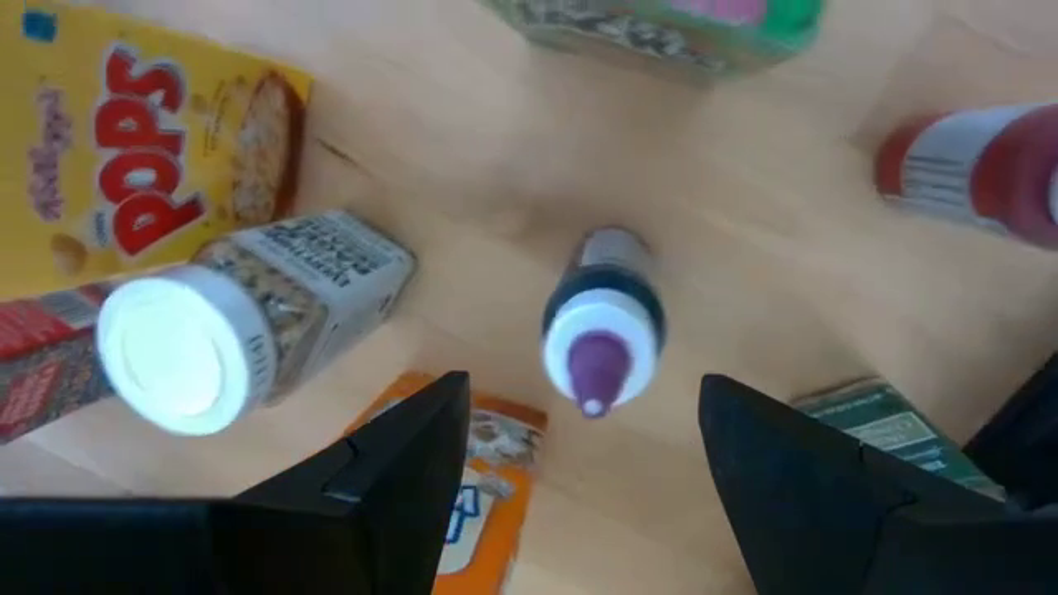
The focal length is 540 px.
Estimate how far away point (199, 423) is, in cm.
14.2
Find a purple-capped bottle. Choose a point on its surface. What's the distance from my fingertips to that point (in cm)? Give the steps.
Where the fingertips would meet: at (583, 396), depth ≈ 11.0 cm
Purple-capped bottle: at (604, 314), depth ≈ 13.0 cm
Forward = object depth − fingertip depth = 13.0 − 11.0 = 2.0 cm
Right of the fingertips ≈ 0.7 cm
Down from the fingertips ≈ -1.6 cm
Straight-line distance = √(forward² + right² + down²) = √(2.0² + 0.7² + (-1.6)²) = 2.7 cm
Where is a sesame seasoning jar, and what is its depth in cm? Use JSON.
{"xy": [222, 329], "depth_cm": 13.3}
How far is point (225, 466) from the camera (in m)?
0.29
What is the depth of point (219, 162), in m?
0.18
